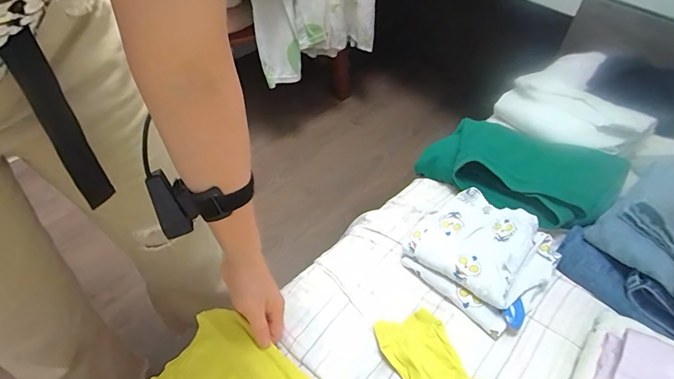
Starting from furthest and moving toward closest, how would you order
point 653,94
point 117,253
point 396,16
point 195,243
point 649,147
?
point 396,16
point 117,253
point 653,94
point 649,147
point 195,243

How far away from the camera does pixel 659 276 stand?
483mm

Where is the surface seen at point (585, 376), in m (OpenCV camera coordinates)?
(0.269, 0.202, 0.431)

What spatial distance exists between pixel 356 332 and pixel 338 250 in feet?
0.434

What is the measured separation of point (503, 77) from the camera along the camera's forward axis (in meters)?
1.256

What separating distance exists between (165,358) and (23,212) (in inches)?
27.01

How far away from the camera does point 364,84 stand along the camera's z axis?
6.235 feet

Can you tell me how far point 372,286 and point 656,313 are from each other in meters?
0.352

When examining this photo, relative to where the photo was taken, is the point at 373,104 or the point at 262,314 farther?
the point at 373,104

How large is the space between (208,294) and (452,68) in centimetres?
121.9

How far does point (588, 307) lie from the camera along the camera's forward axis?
528 mm

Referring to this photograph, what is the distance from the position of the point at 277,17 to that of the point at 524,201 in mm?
837

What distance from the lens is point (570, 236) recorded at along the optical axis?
579 mm

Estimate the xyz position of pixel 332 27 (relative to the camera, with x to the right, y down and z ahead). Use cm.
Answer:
(-1.6, -51.5, 125.9)

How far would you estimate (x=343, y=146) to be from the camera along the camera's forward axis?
60.20 inches

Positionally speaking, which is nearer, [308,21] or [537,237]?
[537,237]

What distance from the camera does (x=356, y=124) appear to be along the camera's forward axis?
5.271 feet

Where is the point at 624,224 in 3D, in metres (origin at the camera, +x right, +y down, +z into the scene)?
(0.373, 0.045, 0.516)

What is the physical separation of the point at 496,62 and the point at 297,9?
641 millimetres

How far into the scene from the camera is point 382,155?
147.3 centimetres

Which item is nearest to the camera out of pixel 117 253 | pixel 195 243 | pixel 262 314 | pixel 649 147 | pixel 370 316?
pixel 262 314

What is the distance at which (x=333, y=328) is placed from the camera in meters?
0.515

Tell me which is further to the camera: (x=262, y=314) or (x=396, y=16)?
(x=396, y=16)
